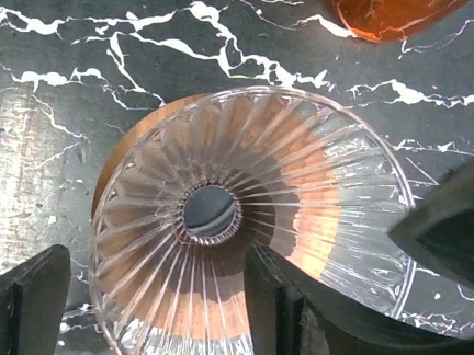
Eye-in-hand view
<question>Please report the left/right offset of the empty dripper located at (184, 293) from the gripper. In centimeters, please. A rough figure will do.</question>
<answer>1 cm to the right.</answer>
